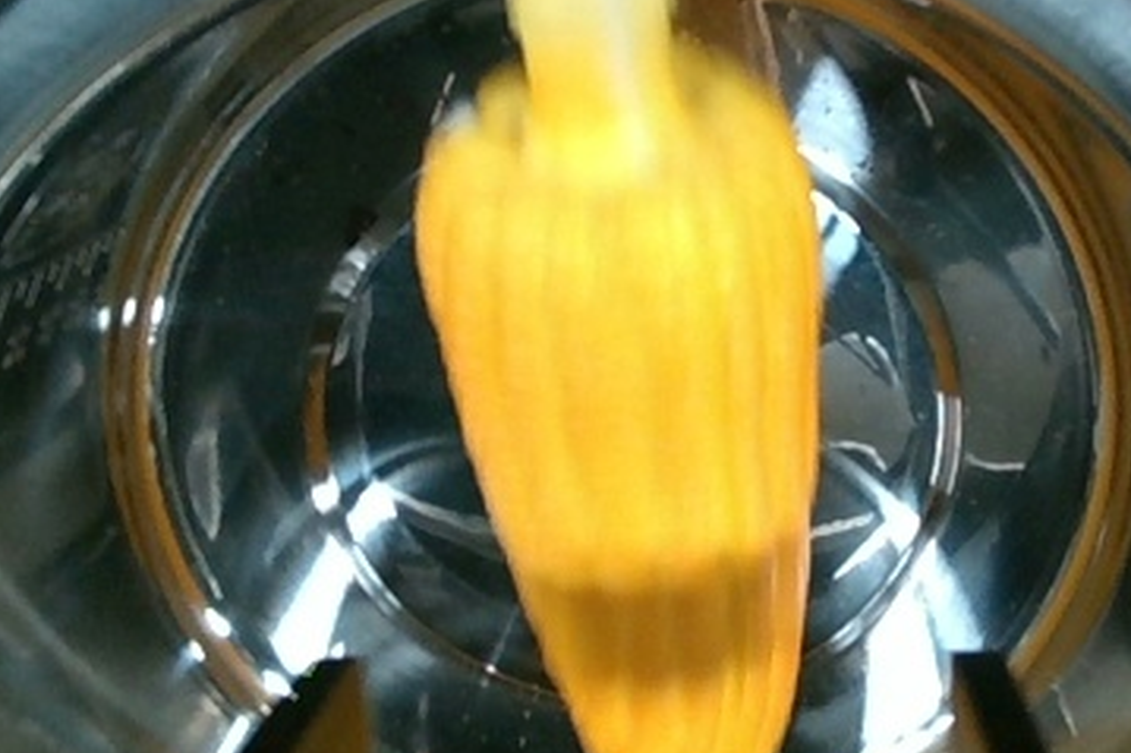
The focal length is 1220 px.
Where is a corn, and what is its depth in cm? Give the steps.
Pixel: (619, 237)
Edge pixels: (453, 384), (820, 284)
Size in the image = √((820 - 453)² + (384 - 284)²) = 380 px
True size ≈ 5.6 cm
Distance = focal length · true size / size in the image = 1220 · 5.6 / 380 = 18.0 cm
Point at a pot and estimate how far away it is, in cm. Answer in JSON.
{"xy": [92, 445], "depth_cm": 21.8}
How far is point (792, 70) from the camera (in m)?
0.215
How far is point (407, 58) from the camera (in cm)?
22.5
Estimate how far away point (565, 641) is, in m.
0.199
